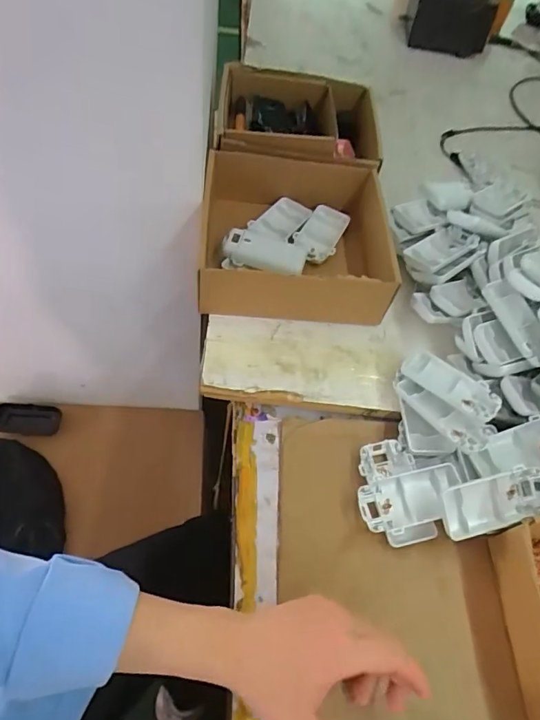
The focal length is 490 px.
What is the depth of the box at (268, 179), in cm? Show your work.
Opposite edges: (198, 258), (397, 258)
Physical size ≈ 22.7 cm
Size in the image = 397 - 198 = 199 px
Distance from the camera = focal length · physical size / size in the image = 490 · 22.7 / 199 = 55.9 cm
